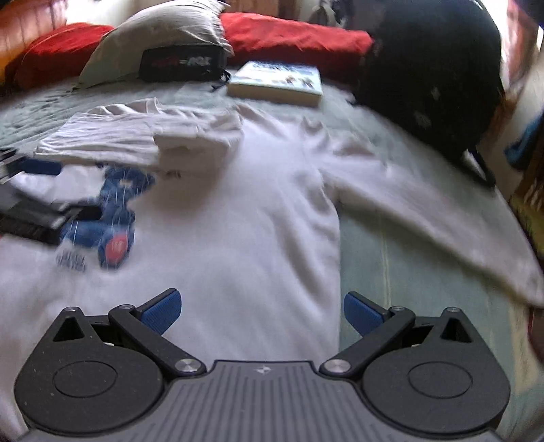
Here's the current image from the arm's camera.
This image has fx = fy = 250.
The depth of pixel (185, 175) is 24 cm.
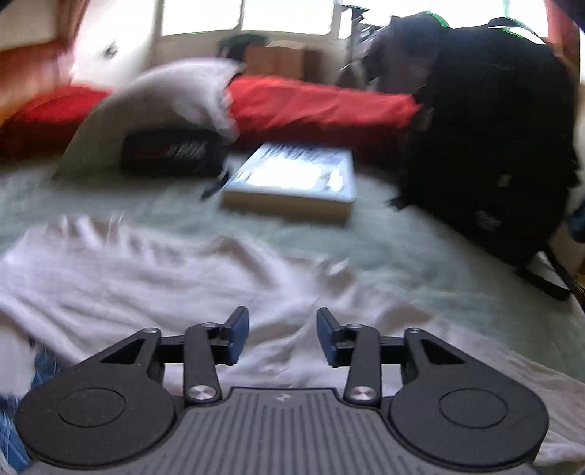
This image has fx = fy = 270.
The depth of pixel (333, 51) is 164 cm.
